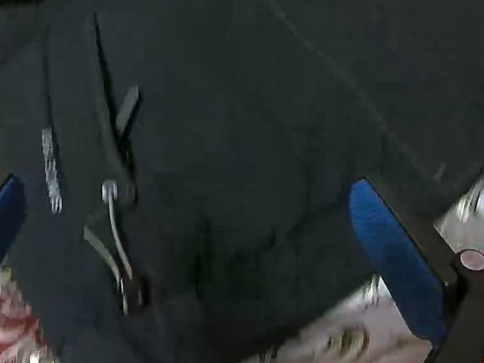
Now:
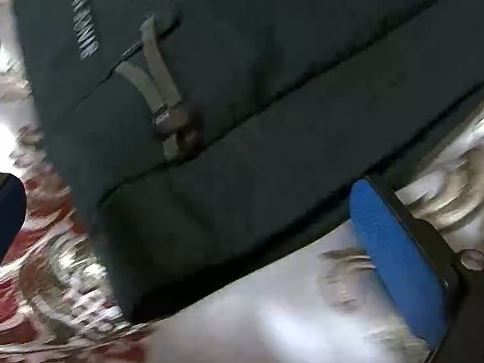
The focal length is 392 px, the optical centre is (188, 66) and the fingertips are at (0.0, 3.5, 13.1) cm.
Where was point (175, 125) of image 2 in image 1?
[131, 289]
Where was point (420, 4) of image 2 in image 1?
[335, 201]
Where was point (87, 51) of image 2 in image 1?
[55, 205]
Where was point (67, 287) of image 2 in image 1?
out of view
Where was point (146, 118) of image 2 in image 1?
[108, 282]
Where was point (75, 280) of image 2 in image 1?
out of view
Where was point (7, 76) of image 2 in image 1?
out of view
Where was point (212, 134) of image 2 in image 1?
[157, 296]
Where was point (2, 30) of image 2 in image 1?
out of view
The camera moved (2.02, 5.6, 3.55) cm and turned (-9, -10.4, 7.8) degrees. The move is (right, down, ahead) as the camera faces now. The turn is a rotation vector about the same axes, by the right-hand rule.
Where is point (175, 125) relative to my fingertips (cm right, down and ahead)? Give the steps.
In image 1: (131, 289)
Lens distortion: too large to triangulate
Depth by eye ≈ 13.5 cm
Right of the camera = (x − centre x) × depth / focal length = (175 − 188) × 13.5 / 392 = -0.4 cm
Down from the camera = (y − centre y) × depth / focal length = (125 − 66) × 13.5 / 392 = 2.0 cm
Offset = (right, down, depth) − fingertips = (-0.4, 2.0, 13.5) − (0.0, 3.5, 13.1) = (-0.4, -1.5, 0.4) cm
Between the fingers? maybe
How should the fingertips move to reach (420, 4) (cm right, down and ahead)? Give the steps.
In image 1: (335, 201)
Lens distortion: too large to triangulate
Depth by eye ≈ 14.2 cm
Right of the camera ≈ 9.8 cm
Down from the camera ≈ -2.6 cm
Offset = (right, down, depth) − fingertips = (9.8, -2.6, 14.2) − (0.0, 3.5, 13.1) = (9.8, -6.1, 1.1) cm
Between the fingers? no
